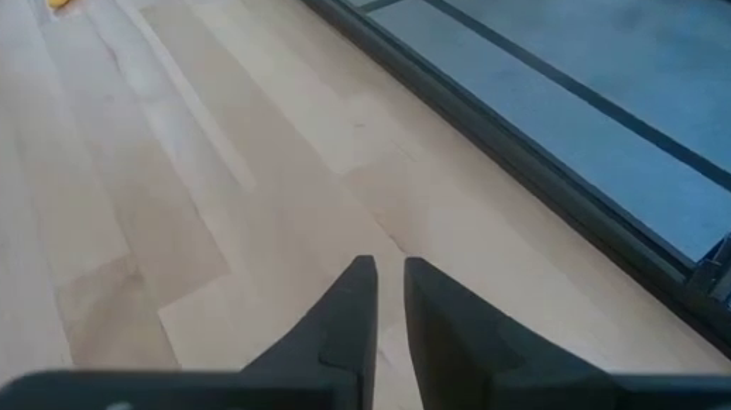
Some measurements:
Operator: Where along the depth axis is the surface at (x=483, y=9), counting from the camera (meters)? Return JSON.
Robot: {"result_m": 2.13}
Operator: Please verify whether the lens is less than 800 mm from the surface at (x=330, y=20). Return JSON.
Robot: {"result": true}
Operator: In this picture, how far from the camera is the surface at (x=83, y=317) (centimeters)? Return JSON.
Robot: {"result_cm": 25}
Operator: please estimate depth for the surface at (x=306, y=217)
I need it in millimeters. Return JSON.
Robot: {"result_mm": 297}
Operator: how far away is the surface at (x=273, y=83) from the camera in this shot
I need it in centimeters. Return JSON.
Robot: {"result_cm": 39}
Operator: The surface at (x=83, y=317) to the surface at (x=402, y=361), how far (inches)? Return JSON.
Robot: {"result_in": 7}
